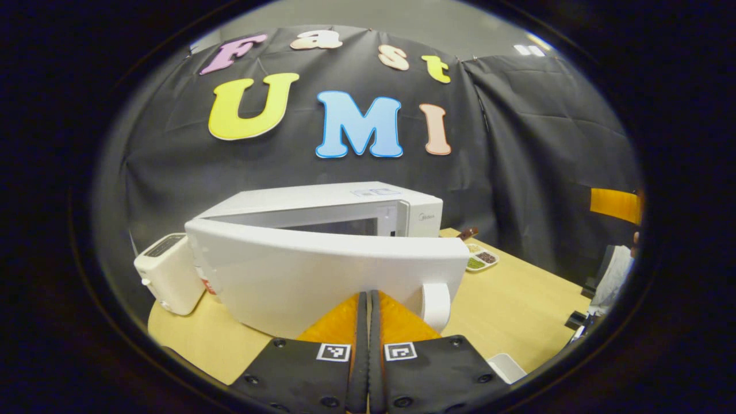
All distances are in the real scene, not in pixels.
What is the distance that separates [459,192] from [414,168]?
1.050ft

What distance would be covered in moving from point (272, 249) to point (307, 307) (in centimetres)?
8.1

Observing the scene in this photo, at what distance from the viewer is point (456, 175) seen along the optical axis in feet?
2.890

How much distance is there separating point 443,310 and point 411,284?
3.8cm

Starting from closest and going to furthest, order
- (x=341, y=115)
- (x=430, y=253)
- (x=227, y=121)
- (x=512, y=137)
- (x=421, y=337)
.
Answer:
(x=421, y=337)
(x=430, y=253)
(x=227, y=121)
(x=341, y=115)
(x=512, y=137)

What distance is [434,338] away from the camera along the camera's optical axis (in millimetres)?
74

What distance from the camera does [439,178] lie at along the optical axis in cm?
84.3

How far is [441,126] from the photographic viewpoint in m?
0.812

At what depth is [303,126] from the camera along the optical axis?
1.869ft

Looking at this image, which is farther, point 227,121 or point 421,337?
point 227,121

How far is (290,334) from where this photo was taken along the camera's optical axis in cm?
18.9

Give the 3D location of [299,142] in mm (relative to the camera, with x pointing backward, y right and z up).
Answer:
(-580, -242, 275)

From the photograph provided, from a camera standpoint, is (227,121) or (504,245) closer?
(227,121)

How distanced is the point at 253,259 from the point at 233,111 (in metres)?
0.657

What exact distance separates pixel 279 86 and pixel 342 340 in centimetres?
80.5

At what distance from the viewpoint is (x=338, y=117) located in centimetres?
61.4

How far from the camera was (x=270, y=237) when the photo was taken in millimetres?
145

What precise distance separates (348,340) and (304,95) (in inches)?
30.50

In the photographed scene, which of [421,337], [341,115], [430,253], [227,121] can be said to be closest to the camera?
[421,337]

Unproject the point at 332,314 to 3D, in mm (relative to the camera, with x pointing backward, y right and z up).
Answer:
(-107, -25, -81)

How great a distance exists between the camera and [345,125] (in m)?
0.634

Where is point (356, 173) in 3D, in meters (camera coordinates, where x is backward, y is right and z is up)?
(-0.700, -0.045, 0.167)

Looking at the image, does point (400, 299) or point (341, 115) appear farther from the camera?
point (341, 115)
